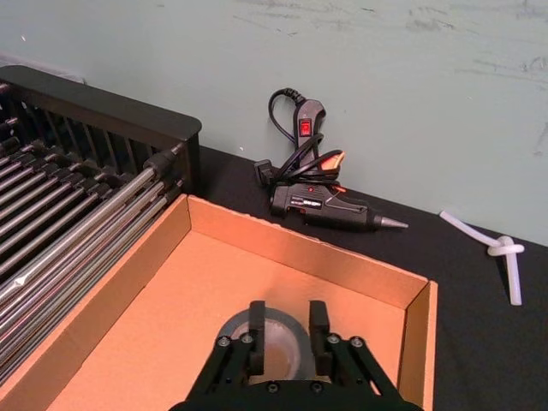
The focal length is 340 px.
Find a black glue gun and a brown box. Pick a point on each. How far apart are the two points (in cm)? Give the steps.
Black glue gun: at (325, 206), depth ~ 29.8 cm
Brown box: at (258, 258), depth ~ 28.0 cm
Offset in the image plane ~ 7.3 cm
Depth offset = 29.8 - 28.0 = 1.8 cm
Total distance = sqrt(offset in the image plane**2 + depth offset**2) = sqrt(7.3**2 + 1.8**2) = 7.5 cm
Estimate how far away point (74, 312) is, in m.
0.192
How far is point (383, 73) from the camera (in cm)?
26.8
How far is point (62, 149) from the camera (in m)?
0.334
